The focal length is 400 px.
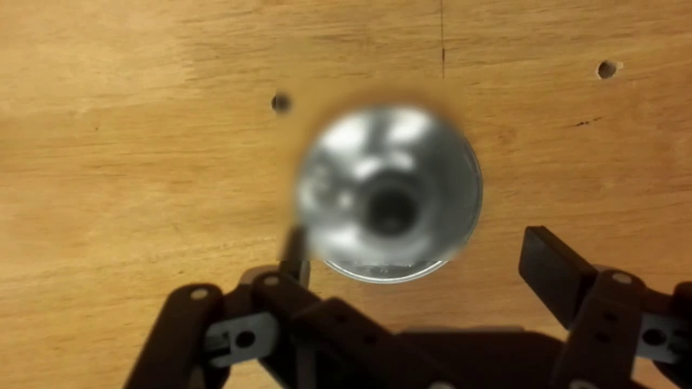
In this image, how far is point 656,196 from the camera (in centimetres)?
21.4

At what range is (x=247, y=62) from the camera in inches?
7.39

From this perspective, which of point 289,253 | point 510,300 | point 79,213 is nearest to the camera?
point 289,253

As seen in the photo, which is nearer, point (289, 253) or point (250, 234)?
point (289, 253)

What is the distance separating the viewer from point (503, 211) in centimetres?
21.4

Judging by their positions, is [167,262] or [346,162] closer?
[346,162]

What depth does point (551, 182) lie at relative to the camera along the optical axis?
21.0 cm

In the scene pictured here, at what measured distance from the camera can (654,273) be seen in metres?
0.228

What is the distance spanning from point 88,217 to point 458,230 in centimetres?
19.4

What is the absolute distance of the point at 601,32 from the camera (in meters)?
0.188

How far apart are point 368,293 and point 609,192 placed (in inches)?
5.57

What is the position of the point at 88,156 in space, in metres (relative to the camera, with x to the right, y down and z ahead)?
(-0.130, -0.020, 0.199)

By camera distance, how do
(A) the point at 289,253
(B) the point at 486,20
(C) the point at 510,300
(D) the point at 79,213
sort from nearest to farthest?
1. (A) the point at 289,253
2. (B) the point at 486,20
3. (D) the point at 79,213
4. (C) the point at 510,300

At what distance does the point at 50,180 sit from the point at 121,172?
0.121 feet

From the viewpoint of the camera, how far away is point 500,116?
0.651ft

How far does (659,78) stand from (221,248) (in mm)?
239

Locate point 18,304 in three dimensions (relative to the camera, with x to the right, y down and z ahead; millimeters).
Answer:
(-186, 61, 224)

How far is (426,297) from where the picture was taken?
0.752 feet

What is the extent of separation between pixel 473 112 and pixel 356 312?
13.9 centimetres

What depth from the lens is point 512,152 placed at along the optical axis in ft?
0.670

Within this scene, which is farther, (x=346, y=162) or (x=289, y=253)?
(x=346, y=162)

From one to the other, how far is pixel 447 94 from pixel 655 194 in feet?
0.418

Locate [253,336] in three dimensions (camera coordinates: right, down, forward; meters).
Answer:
(-0.027, 0.040, 0.112)
